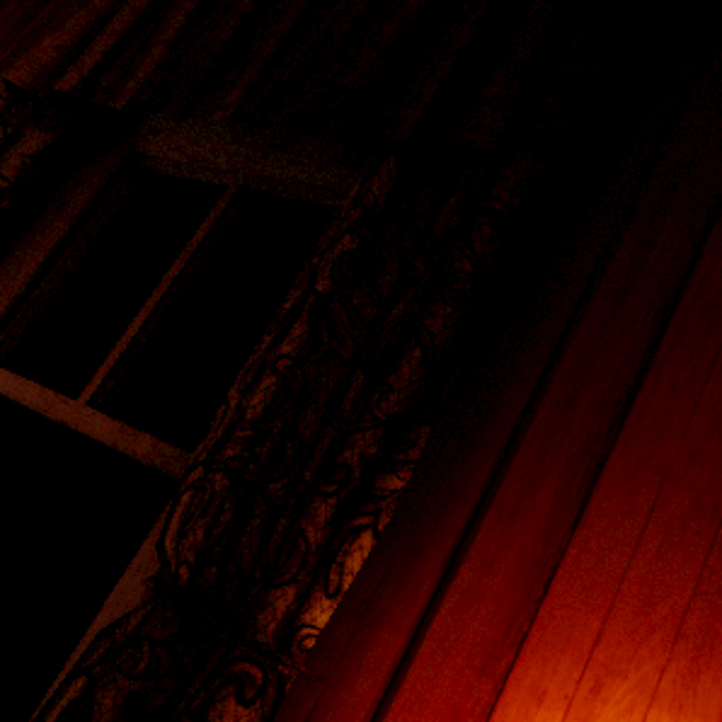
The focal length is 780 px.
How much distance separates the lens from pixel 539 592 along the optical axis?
1.14m

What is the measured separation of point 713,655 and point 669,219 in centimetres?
78

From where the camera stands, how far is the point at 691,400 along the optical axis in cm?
119

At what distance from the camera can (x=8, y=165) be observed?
2205 mm

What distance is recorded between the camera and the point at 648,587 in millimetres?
1070

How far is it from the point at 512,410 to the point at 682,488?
1.05 ft

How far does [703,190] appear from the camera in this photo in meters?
1.39

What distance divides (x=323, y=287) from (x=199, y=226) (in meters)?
0.69

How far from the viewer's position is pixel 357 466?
3.94 feet

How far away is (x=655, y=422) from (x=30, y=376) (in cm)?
152

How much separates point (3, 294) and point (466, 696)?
5.33 ft

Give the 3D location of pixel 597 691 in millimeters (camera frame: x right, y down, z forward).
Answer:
(335, 466, 1028)

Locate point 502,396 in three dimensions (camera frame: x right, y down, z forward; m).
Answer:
(0.26, 0.07, 1.35)

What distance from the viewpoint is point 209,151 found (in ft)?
6.89

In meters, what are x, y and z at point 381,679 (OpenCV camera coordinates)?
(0.04, 0.50, 1.18)

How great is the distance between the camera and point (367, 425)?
123 cm

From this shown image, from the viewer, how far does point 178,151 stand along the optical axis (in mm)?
2170

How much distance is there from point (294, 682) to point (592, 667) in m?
0.48
